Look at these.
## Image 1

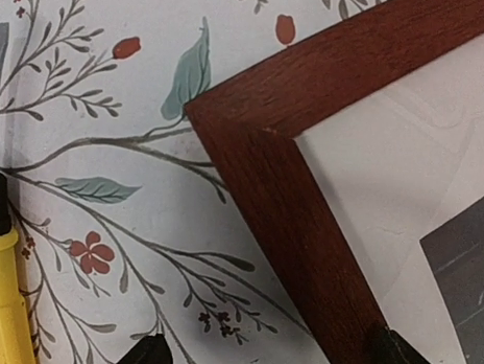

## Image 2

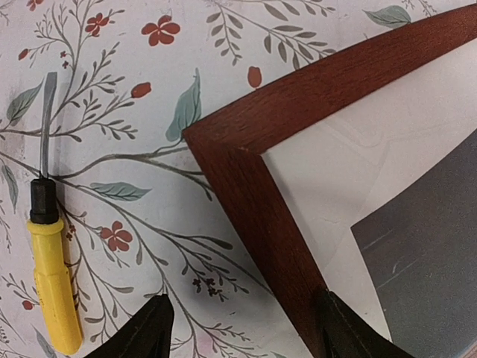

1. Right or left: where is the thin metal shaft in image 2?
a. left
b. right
a. left
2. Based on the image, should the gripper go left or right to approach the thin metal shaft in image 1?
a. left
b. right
a. left
